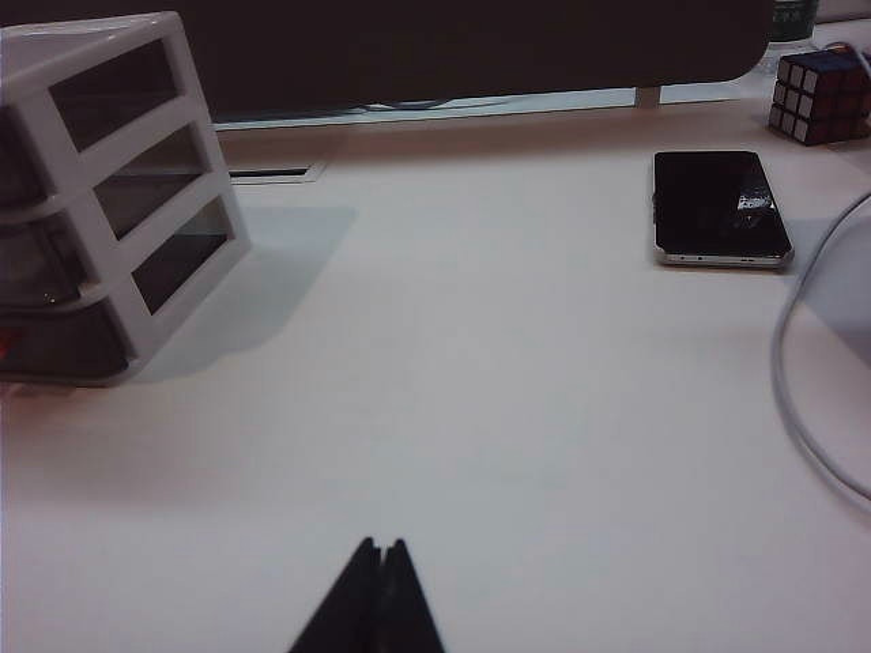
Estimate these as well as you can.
**Question:** How far to go forward till I'm level with the dark phone? Answer in a sentence.
**Answer:** That'd be 32.9 centimetres.

**Question:** How far do I need to slide sideways to line up with the dark phone? Tell me briefly.
**Answer:** Looks like 18.1 centimetres right.

